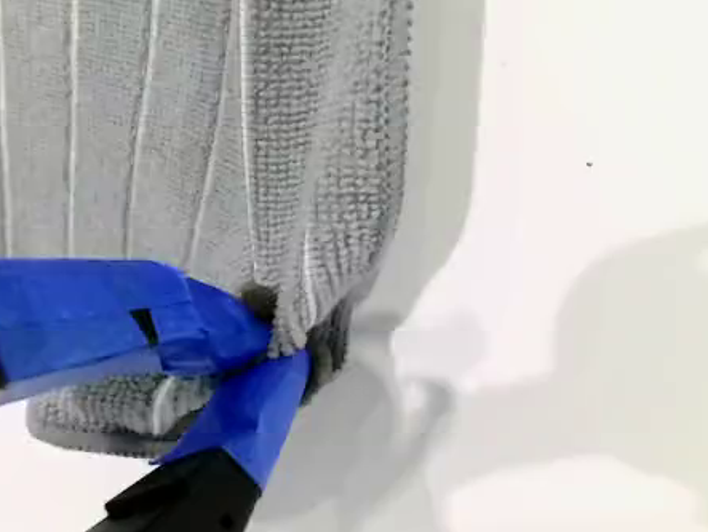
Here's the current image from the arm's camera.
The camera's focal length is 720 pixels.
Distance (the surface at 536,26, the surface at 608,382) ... 7.3 cm
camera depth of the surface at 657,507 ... 15.3 cm
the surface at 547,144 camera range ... 14.4 cm
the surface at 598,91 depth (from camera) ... 13.8 cm
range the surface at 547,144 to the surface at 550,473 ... 7.3 cm
